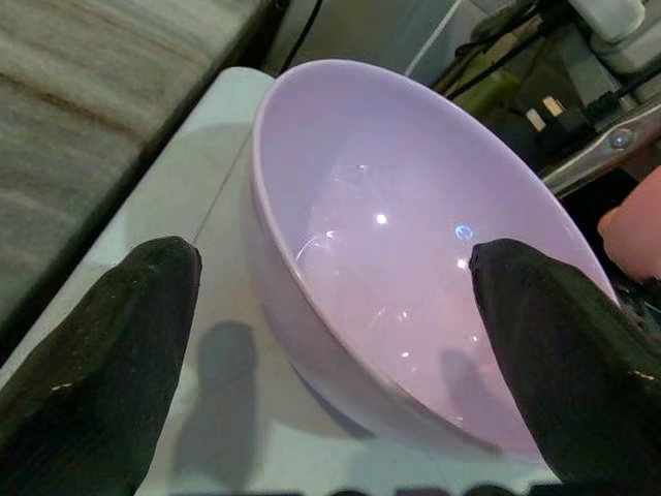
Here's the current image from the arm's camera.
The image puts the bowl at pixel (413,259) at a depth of 18.2 centimetres.
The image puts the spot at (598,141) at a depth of 25.6 centimetres.
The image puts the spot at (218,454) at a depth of 11.5 centimetres.
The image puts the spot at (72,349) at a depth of 6.0 centimetres.
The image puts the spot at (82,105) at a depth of 15.1 centimetres.
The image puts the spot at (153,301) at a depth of 7.2 centimetres.
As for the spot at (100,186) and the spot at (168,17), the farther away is the spot at (168,17).
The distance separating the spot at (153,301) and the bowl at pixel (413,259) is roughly 12.9 centimetres.
